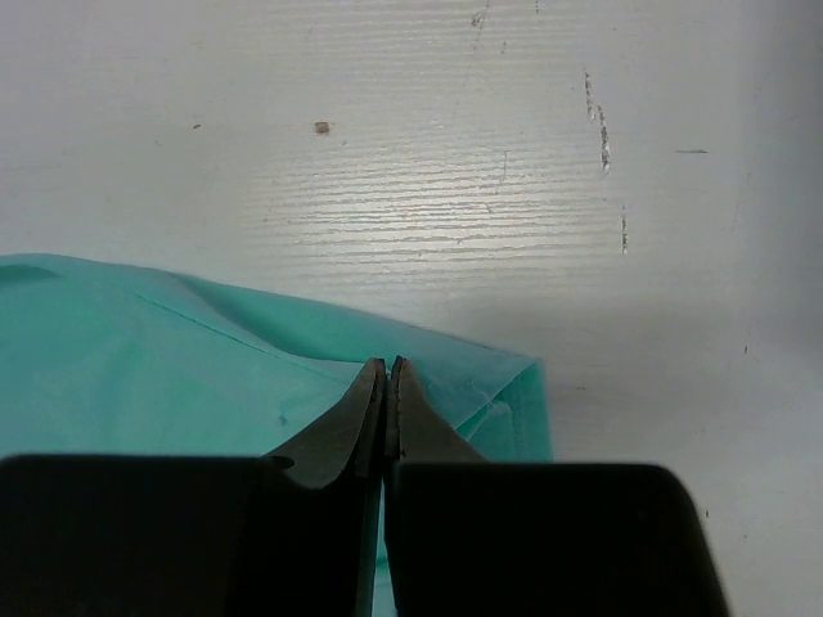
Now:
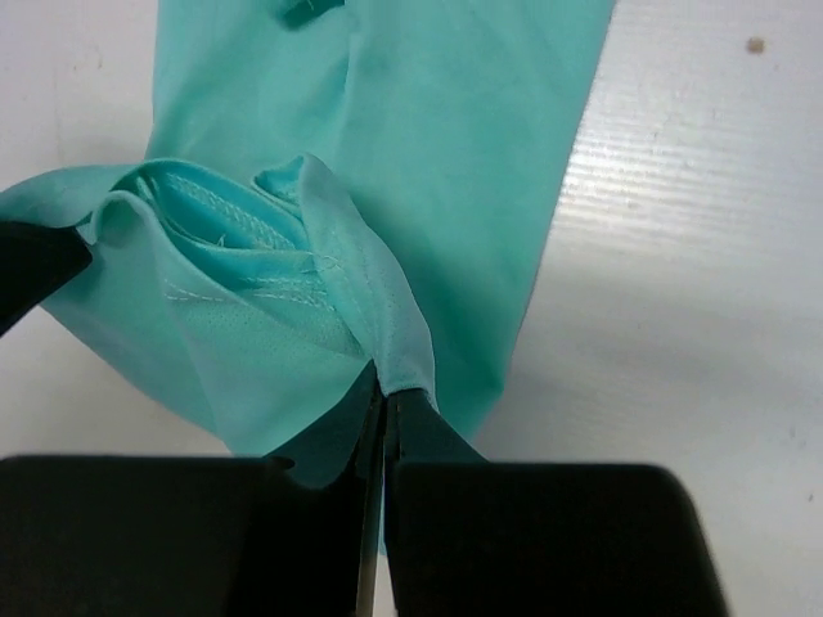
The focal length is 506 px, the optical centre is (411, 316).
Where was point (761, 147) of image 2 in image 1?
[352, 212]
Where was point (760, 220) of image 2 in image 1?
[371, 277]
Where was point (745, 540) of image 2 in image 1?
hidden
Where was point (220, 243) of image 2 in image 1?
out of view
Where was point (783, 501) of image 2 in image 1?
hidden
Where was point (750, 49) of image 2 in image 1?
[318, 131]
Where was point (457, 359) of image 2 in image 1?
hidden
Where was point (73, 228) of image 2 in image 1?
out of view
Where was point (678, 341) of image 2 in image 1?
hidden
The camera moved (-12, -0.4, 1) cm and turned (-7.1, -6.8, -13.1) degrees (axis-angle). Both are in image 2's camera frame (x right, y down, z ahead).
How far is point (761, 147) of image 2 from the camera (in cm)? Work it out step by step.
Same point in image 1: (352, 212)
Lens distortion: small
With the camera's turn undone = (352, 212) rotated by (7.1, 6.8, 13.1) degrees = (444, 141)
Parallax in x = 444 - 761 = -317 px
Pixels from centre = 444 - 411 = 33 px
Depth = (focal length * move right - pixels from centre * move ahead) / parallax = (506 * (-12) - 33 * 1) / (-317) = (-6072 - 33) / (-317) = -6105 / (-317) = 19.3 cm
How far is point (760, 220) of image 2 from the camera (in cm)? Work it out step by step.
Same point in image 1: (371, 277)
Lens distortion: small
With the camera's turn undone = (371, 277) rotated by (7.1, 6.8, 13.1) degrees = (448, 212)
Parallax in x = 448 - 760 = -312 px
Pixels from centre = 448 - 411 = 37 px
Depth = (focal length * move right - pixels from centre * move ahead) / parallax = (506 * (-12) - 37 * 1) / (-312) = (-6072 - 37) / (-312) = -6109 / (-312) = 19.6 cm
